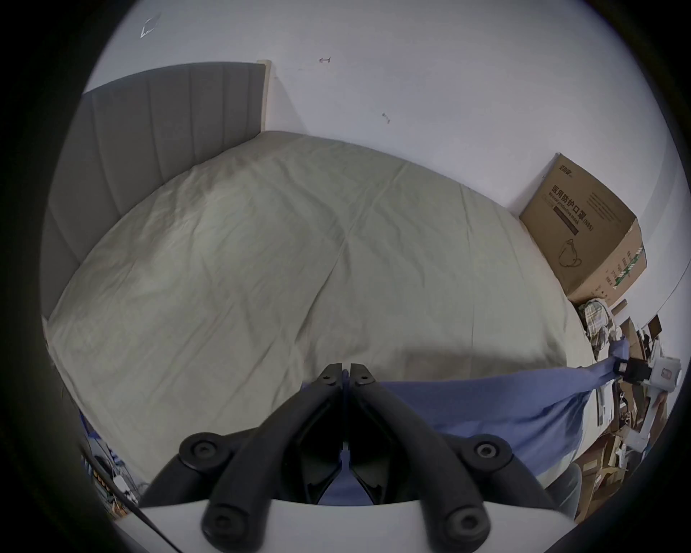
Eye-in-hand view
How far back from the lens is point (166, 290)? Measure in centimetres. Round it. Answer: Roughly 22 centimetres from the viewpoint.
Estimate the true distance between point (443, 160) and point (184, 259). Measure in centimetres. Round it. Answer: Roughly 106 centimetres in a straight line.
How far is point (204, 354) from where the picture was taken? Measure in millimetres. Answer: Close to 187 millimetres.
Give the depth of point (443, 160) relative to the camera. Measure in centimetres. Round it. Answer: 81 centimetres, roughly.
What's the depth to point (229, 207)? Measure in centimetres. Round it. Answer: Somewhere near 35 centimetres.
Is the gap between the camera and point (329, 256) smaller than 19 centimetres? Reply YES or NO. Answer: NO
